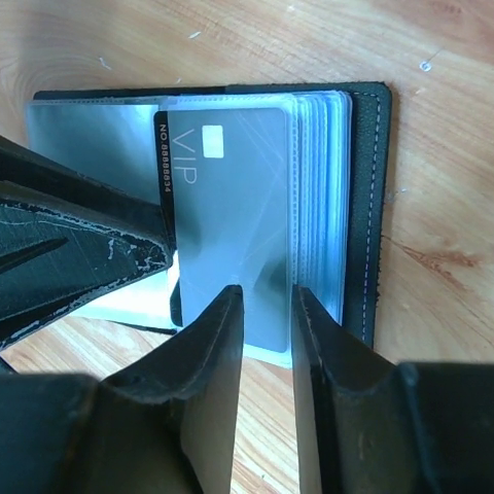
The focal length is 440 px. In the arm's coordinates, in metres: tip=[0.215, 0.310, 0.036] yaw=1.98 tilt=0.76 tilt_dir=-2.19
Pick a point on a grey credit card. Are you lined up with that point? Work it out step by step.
Grey credit card: at (223, 148)
Going straight down, the gripper lands at: (260, 289)
Error right in the image ~ -0.013 m
Error up in the image ~ 0.049 m
Image right, in the arm's axes = (cos(yaw), sin(yaw)) = (cos(1.98), sin(1.98)) = (-0.398, 0.917)
Image up, in the arm's axes = (-sin(yaw), cos(yaw)) = (-0.917, -0.398)
Move = error right * image right + error up * image up = -0.013 * (-0.398, 0.917) + 0.049 * (-0.917, -0.398) = (-0.040, -0.031) m
New position = tip + move = (0.215, 0.310) + (-0.040, -0.031) = (0.175, 0.279) m
Length of the move = sqrt((-0.040)**2 + (-0.031)**2) = 0.051 m
Lined up (within 0.02 m)? 0.051 >= 0.02, so no
